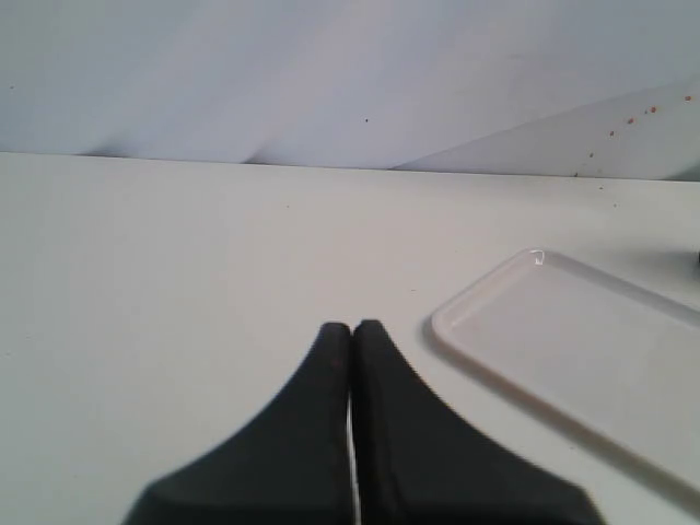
the surface at (125, 16) to the surface at (315, 439) dist: 71 cm
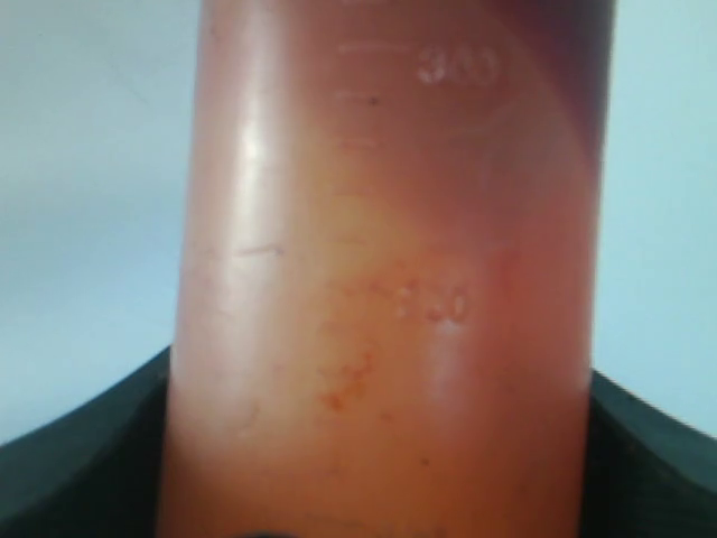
the surface at (425, 337) to the surface at (332, 46) dist: 4 cm
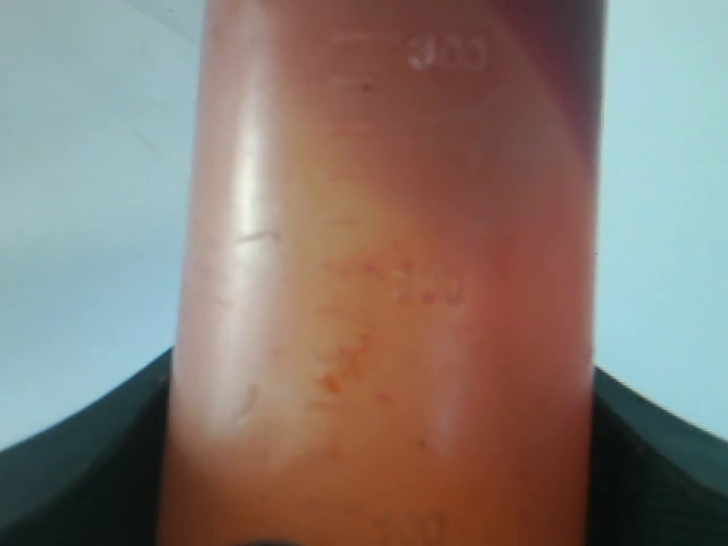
the surface at (383, 21) to the surface at (32, 149) dist: 40 cm
